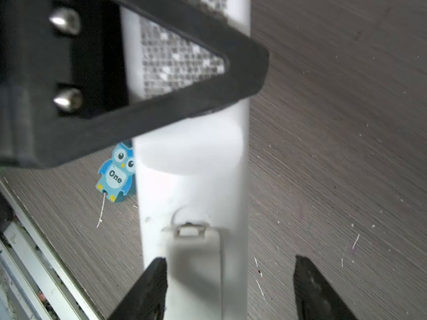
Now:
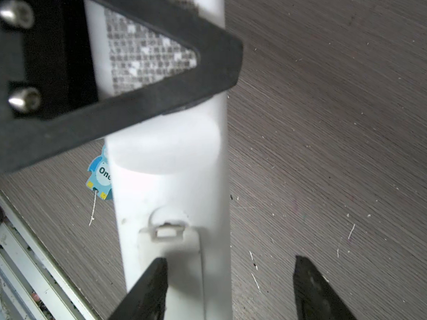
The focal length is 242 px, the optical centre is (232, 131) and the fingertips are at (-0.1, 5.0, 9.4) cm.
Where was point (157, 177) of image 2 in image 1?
[181, 178]
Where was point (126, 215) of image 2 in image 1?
[150, 214]
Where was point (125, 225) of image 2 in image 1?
[148, 223]
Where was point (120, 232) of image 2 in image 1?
[142, 230]
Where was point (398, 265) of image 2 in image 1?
[402, 277]
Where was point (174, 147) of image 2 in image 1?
[200, 151]
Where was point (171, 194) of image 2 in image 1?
[194, 194]
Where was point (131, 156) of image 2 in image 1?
[157, 156]
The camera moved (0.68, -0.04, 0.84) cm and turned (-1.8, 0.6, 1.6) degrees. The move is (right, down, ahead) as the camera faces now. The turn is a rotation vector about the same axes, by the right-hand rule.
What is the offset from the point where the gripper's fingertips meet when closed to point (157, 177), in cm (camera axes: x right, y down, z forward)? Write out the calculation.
Match in image 1: (181, 178)
Lens distortion: small
Without the rotation = (181, 178) rotated by (1.8, -0.6, -1.6) degrees = (180, 172)
Parallax in x = 180 - 157 = 23 px
Pixels from centre = 180 - 232 = -52 px
Depth = (focal length × move right - pixels from centre × move ahead) / parallax = (242 × 0.68 - (-52) × 0.84) / 23 = (164.56 - (-43.68)) / 23 = 208.24 / 23 = 9.1 cm
Right of the camera = (x - centre x) × depth / focal length = (157 - 232) × 9.1 / 242 = -2.8 cm
Down from the camera = (y - centre y) × depth / focal length = (177 - 131) × 9.1 / 242 = 1.7 cm
Offset = (right, down, depth) - fingertips = (-2.8, 1.7, 9.1) - (-0.1, 5.0, 9.4) = (-2.7, -3.3, -0.3) cm
Between the fingers? no
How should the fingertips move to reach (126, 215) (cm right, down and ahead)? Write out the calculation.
Match in image 1: (150, 214)
Lens distortion: small
Without the rotation = (150, 214) rotated by (1.8, -0.6, -1.6) degrees = (150, 208)
Parallax in x = 150 - 126 = 24 px
Pixels from centre = 150 - 232 = -82 px
Depth = (focal length × move right - pixels from centre × move ahead) / parallax = (242 × 0.68 - (-82) × 0.84) / 24 = (164.56 - (-68.88)) / 24 = 233.44 / 24 = 9.7 cm
Right of the camera ≈ -4.2 cm
Down from the camera ≈ 3.2 cm
Offset = (right, down, depth) - fingertips = (-4.2, 3.2, 9.7) - (-0.1, 5.0, 9.4) = (-4.1, -1.8, 0.3) cm
Between the fingers? maybe
